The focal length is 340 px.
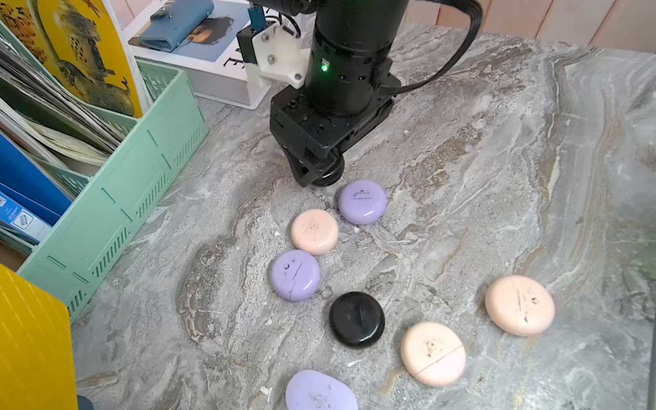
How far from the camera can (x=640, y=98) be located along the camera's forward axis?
45.5 centimetres

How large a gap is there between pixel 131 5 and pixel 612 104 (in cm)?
68.6

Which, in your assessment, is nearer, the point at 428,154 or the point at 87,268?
the point at 87,268

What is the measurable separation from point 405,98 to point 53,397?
46.0cm

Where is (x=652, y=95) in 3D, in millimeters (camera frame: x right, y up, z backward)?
(349, 108, -457)

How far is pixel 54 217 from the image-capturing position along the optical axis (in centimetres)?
30.6

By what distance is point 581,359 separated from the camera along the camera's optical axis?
0.998 feet

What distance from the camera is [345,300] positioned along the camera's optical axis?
31.4cm

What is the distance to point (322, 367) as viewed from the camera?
298mm

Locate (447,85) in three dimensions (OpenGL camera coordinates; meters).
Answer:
(0.146, 0.139, -0.486)

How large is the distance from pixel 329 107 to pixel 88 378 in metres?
0.330

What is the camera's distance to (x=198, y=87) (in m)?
0.494

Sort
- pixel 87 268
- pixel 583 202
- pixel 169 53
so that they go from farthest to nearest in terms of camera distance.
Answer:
1. pixel 169 53
2. pixel 583 202
3. pixel 87 268

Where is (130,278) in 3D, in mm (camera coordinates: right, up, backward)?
(-222, -76, -346)

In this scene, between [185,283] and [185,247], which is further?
[185,247]

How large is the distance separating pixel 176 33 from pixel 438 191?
411 mm

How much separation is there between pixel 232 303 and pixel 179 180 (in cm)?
17.9

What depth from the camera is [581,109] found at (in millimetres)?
451

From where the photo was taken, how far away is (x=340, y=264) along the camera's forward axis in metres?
0.353

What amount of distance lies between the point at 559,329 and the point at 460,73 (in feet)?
1.026

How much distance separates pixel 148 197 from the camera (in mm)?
383

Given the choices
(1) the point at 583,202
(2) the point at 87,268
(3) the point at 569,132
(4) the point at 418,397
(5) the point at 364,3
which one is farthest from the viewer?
(3) the point at 569,132

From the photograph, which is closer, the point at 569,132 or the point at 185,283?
the point at 185,283
